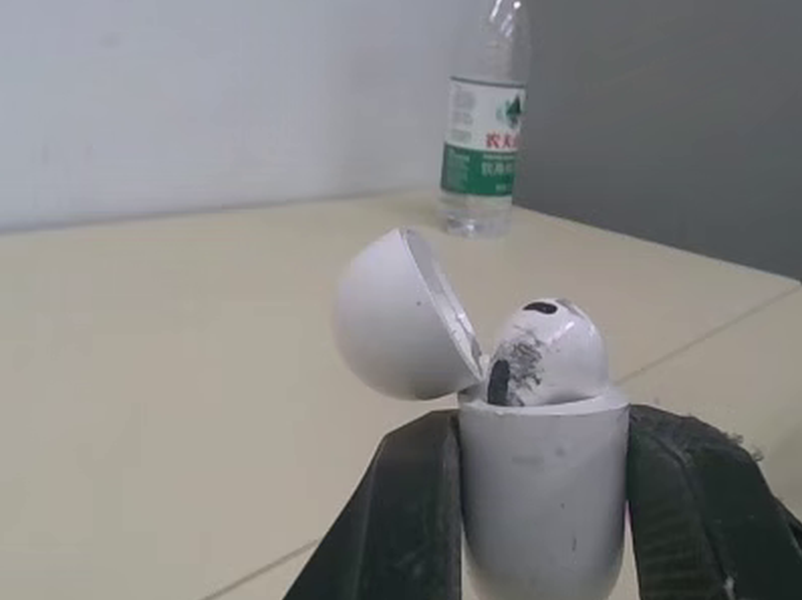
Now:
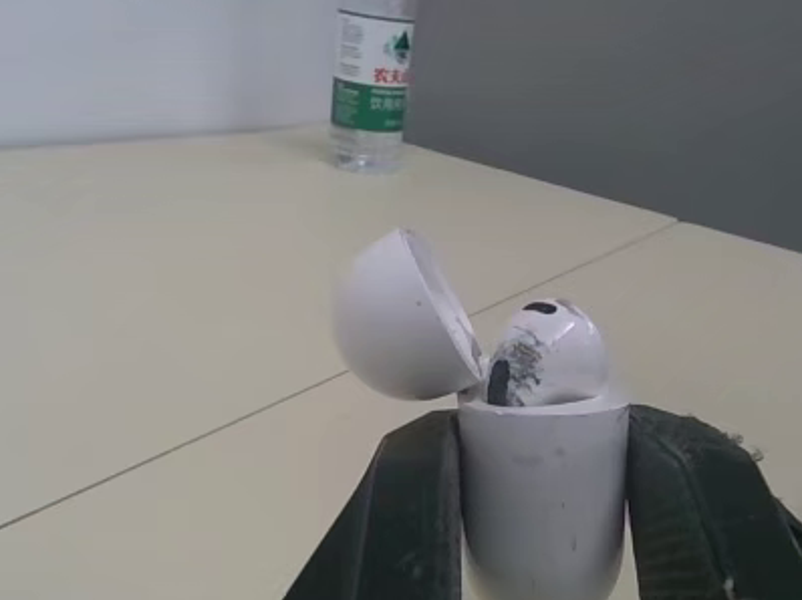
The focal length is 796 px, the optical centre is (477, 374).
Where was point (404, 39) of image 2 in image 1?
[515, 104]
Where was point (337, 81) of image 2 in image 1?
[448, 147]
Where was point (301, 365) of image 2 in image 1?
hidden
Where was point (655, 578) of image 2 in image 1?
on the gripper
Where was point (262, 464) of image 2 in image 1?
hidden
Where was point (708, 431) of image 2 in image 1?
on the gripper
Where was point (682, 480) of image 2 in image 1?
on the gripper
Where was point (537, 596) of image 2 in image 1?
on the gripper
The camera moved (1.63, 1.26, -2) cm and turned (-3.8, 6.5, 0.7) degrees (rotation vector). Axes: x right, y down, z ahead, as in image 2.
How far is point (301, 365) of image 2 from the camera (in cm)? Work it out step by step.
In image 1: hidden, so can't triangulate
Depth by eye ≈ 33.5 cm
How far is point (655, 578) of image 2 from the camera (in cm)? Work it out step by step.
In image 1: it moves with the camera, so can't triangulate
Depth by eye ≈ 7.9 cm
